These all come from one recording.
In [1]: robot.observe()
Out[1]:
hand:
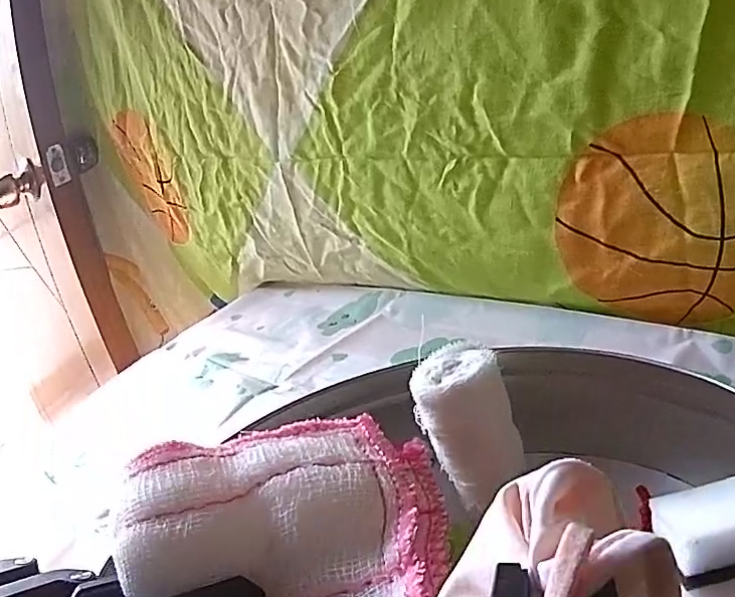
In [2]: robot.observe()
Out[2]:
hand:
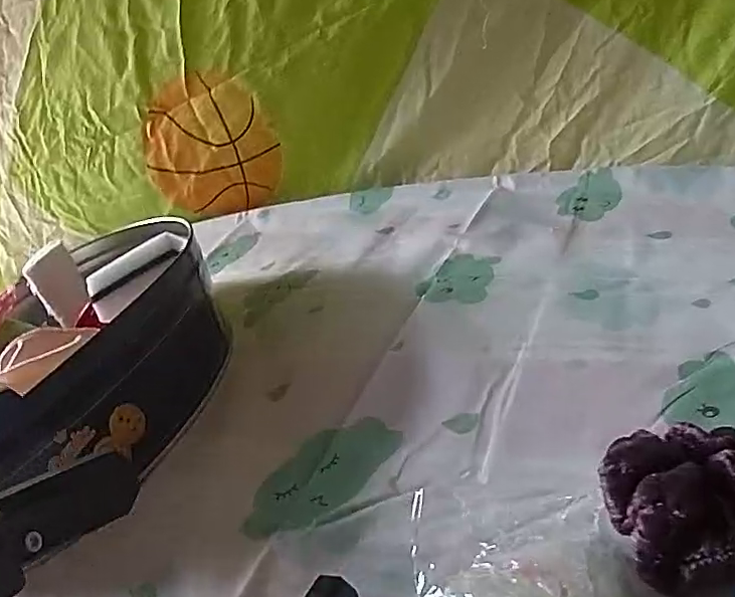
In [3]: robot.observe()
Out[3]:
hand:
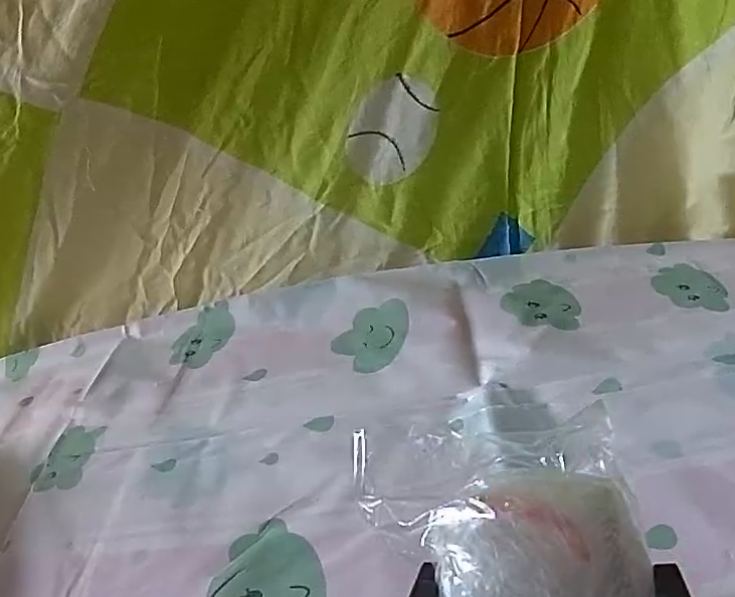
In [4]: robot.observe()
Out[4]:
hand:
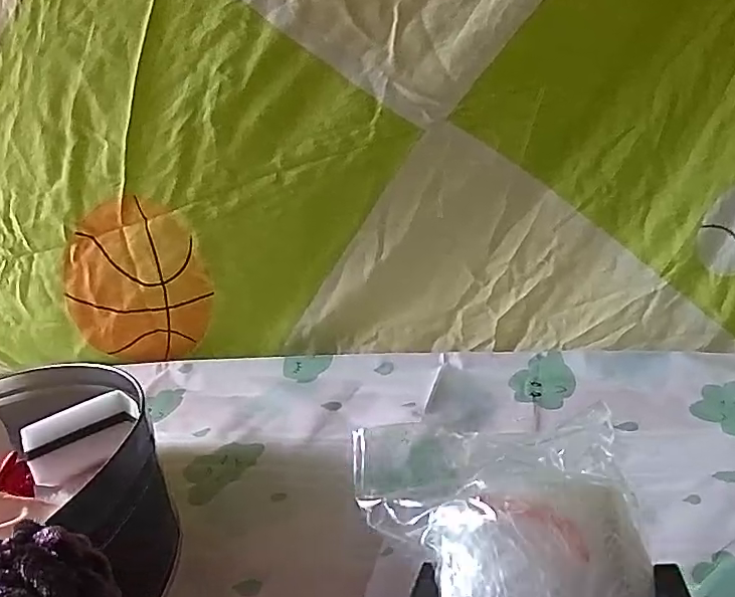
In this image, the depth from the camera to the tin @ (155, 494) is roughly 262 mm.
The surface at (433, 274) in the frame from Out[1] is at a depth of 480 mm.
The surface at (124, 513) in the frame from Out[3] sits 249 mm from the camera.
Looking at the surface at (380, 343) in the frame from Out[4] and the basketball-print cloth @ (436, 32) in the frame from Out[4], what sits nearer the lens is the basketball-print cloth @ (436, 32) in the frame from Out[4].
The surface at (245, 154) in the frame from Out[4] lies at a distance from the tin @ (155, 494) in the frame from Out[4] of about 246 mm.
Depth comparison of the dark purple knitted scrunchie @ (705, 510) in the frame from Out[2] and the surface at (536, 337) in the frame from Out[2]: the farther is the surface at (536, 337) in the frame from Out[2].
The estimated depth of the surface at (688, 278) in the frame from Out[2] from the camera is 274 mm.
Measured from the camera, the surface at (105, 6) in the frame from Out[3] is 338 mm away.
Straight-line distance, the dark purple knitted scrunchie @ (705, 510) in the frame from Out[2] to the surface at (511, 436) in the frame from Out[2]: 94 mm.
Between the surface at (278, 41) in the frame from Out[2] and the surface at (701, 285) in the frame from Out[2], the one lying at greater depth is the surface at (278, 41) in the frame from Out[2].
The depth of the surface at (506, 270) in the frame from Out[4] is 436 mm.
